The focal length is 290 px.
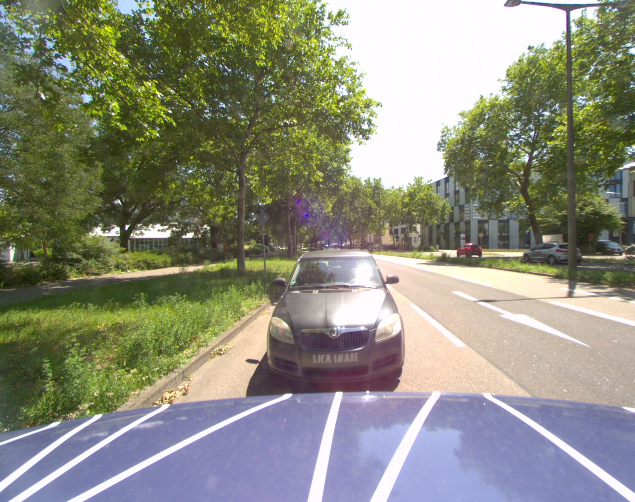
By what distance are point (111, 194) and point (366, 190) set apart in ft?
119

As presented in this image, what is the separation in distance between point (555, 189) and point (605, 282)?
2127cm

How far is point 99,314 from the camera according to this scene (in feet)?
21.5

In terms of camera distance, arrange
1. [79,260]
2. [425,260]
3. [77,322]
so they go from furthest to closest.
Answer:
[425,260] → [79,260] → [77,322]

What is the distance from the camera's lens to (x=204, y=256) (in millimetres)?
26686

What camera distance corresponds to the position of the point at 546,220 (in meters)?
34.7

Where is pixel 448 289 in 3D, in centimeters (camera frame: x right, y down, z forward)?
(475, 136, 998)

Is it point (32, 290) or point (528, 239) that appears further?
point (528, 239)

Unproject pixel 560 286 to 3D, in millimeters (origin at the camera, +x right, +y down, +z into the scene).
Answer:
(8611, 1266, 9524)

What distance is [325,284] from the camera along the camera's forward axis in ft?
16.9

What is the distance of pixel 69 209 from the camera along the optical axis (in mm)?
16366

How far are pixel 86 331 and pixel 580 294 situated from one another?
12.6 m

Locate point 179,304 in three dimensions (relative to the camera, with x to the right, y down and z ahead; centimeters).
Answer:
(-340, 134, 756)

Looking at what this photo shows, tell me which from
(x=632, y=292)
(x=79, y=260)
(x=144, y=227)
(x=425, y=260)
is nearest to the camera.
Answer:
(x=632, y=292)

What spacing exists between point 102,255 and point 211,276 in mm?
6305

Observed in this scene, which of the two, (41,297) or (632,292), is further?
(41,297)

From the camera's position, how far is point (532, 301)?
7480 millimetres

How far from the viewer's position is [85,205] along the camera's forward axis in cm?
1612

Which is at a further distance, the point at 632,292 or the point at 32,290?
the point at 32,290

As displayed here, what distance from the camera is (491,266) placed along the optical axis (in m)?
16.2

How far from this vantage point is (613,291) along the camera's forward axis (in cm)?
852

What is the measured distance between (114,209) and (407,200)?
48387 millimetres

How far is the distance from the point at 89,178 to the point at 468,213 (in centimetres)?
6353
